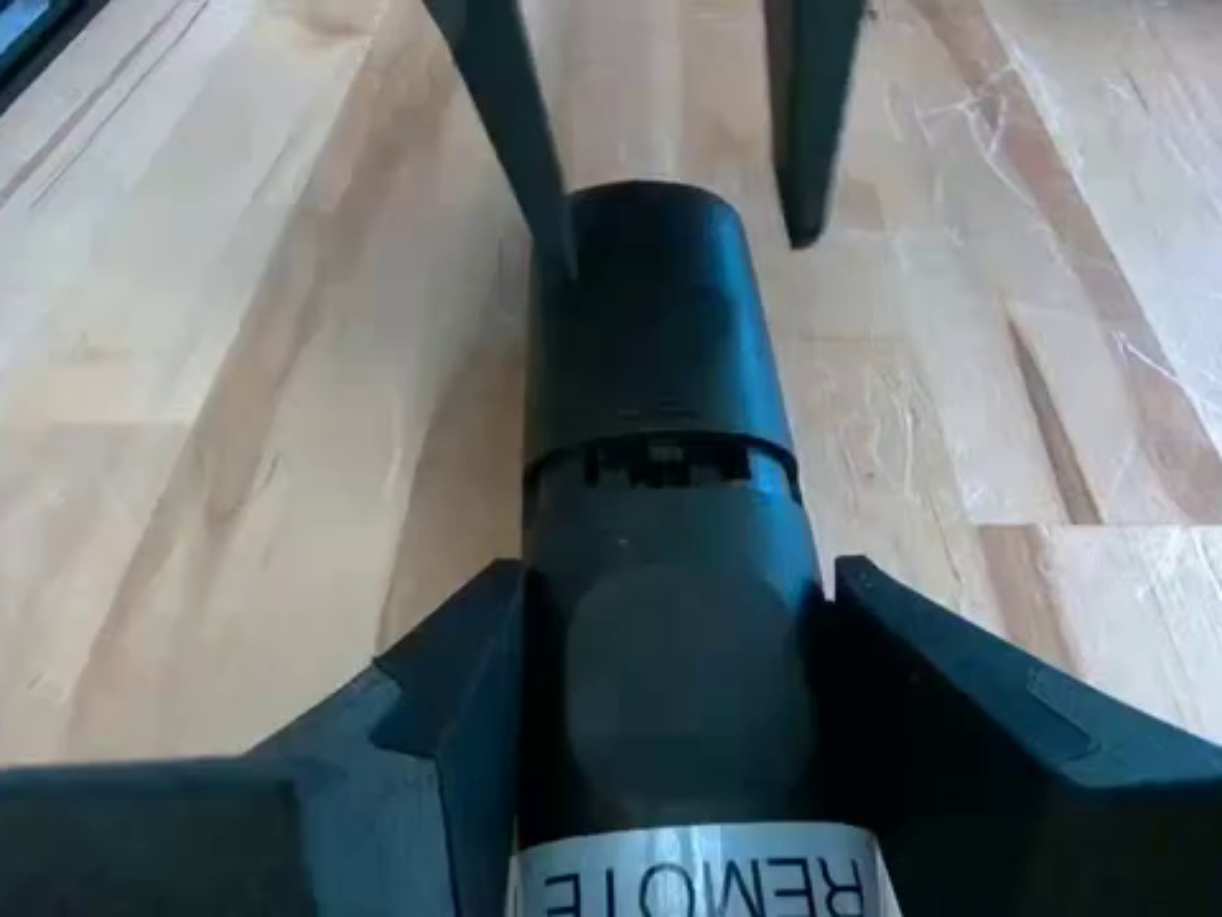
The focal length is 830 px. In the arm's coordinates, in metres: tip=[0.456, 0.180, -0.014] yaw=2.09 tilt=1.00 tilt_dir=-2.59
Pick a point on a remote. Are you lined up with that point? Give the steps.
Remote: pixel (658, 383)
Where the gripper would land if it went straight down: (697, 599)
Gap right in the picture ≈ -0.004 m
Gap up in the picture ≈ 0.028 m
Picture right, in the arm's axes = (cos(yaw), sin(yaw)) = (cos(2.09), sin(2.09)) = (-0.496, 0.868)
Picture up, in the arm's axes = (-sin(yaw), cos(yaw)) = (-0.868, -0.496)
Move = gap right × picture right + gap up × picture up = -0.004 × (-0.496, 0.868) + 0.028 × (-0.868, -0.496) = (-0.022, -0.017) m
Target = tip + move = (0.456, 0.180) + (-0.022, -0.017) = (0.434, 0.163) m
Distance to move = √((-0.022)² + (-0.017)²) = 0.028 m
Lined up (within 0.02 m)? 0.028 ≥ 0.02, so no
